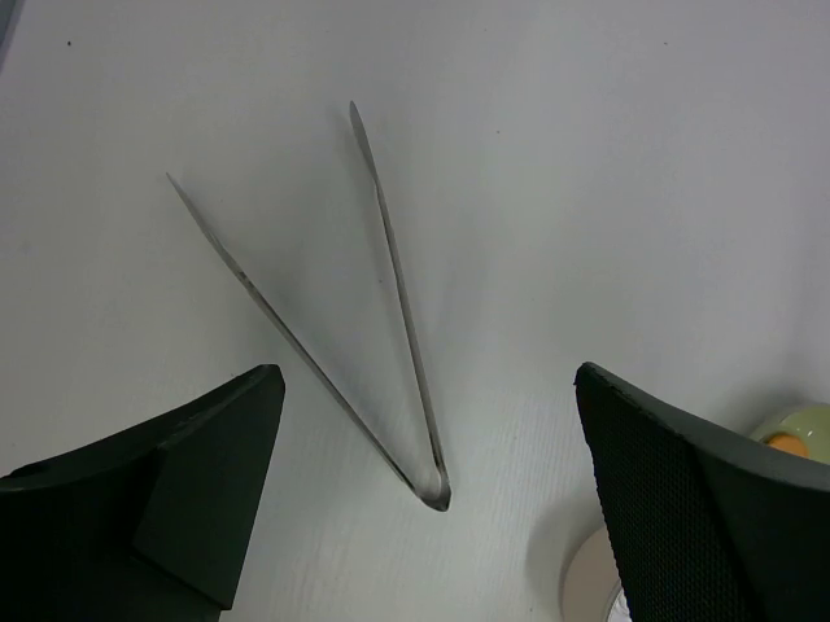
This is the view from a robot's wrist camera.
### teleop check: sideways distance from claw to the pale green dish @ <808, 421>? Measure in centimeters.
Right: 29.9 cm.

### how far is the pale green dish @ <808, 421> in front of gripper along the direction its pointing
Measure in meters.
Roughly 0.107 m.

